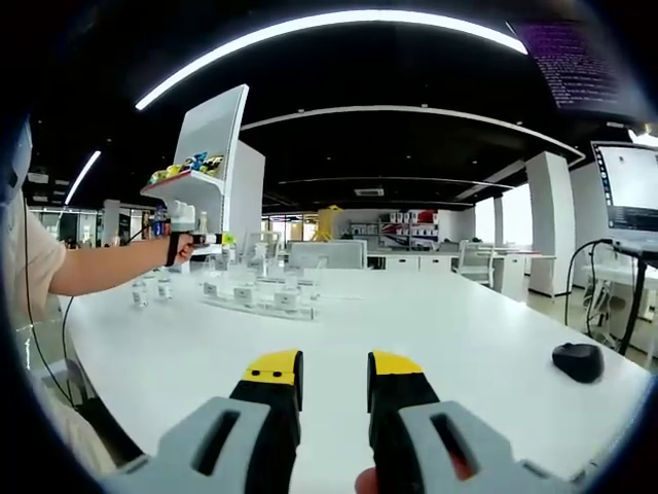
depth difference (point (427,246) farther than point (225,222))	4.22 m.
nearest pick (point (354,287), point (495,172))	Point (354,287).
point (199,358) camera depth	0.23 m.
range delta point (419,263) minus point (480,340)	2.12 m.
